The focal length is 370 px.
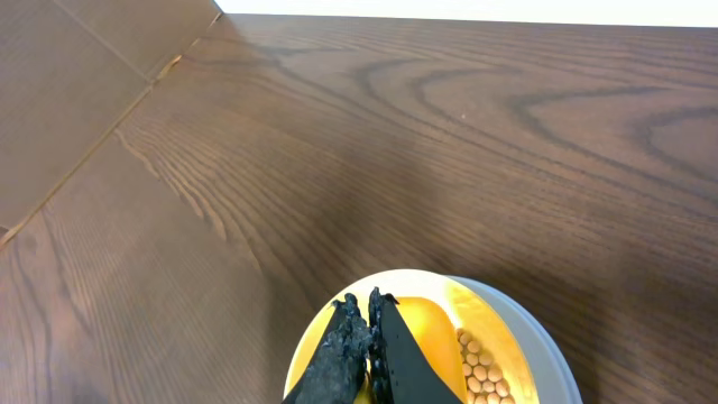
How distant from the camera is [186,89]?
65.9 centimetres

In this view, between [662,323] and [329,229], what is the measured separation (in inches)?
9.52

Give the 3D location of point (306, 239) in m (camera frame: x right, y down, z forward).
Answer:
(-0.046, 0.037, 0.344)

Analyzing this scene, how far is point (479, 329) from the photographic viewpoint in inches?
6.36

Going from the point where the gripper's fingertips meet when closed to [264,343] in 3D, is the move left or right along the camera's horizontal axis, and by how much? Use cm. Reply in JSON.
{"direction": "left", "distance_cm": 7.7}

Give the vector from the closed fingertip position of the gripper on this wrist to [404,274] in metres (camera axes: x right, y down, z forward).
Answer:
(0.026, 0.004, 0.094)

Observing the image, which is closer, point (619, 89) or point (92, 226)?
point (619, 89)

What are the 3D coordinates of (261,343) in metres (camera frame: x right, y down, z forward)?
(-0.079, 0.122, 0.308)

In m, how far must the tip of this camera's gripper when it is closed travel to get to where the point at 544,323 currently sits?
0.177

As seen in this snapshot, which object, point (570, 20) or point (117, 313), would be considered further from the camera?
point (117, 313)

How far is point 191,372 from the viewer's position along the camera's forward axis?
1.068ft

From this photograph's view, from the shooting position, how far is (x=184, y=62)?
2.414 feet

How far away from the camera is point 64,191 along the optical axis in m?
0.669

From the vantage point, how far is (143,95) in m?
0.737

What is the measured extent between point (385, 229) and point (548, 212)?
0.124 m

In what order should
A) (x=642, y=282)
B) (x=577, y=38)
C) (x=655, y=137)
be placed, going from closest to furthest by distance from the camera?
1. (x=642, y=282)
2. (x=655, y=137)
3. (x=577, y=38)

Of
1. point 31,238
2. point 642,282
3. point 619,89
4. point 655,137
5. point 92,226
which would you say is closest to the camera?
point 642,282

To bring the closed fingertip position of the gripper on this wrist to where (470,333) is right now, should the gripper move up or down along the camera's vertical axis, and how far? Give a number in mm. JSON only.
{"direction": "down", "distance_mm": 26}

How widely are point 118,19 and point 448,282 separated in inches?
30.98

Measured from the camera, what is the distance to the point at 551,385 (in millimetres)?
175

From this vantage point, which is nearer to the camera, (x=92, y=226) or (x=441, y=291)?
(x=441, y=291)

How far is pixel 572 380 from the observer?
185mm

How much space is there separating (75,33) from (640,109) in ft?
2.710

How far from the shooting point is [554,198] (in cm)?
25.9

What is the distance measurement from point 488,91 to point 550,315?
0.677ft

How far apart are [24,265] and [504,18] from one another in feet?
2.578

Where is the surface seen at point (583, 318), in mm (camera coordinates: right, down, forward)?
(136, 70, 214)
